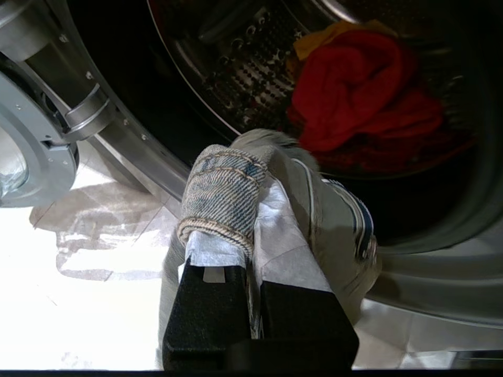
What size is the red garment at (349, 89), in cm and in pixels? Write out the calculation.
Physical size ≈ 20.3 cm
Edge pixels: (292, 97), (416, 81)
Size in the image = √((416 − 292)² + (97 − 81)²) = 125 px
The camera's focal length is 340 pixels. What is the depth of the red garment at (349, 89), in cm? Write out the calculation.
Depth = focal length × physical size / size in the image = 340 × 20.3 / 125 = 55.2 cm
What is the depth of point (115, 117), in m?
0.526
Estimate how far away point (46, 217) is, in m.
1.073
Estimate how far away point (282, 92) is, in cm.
67.2
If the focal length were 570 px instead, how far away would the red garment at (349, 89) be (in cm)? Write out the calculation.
Depth = focal length × physical size / size in the image = 570 × 20.3 / 125 = 92.6 cm
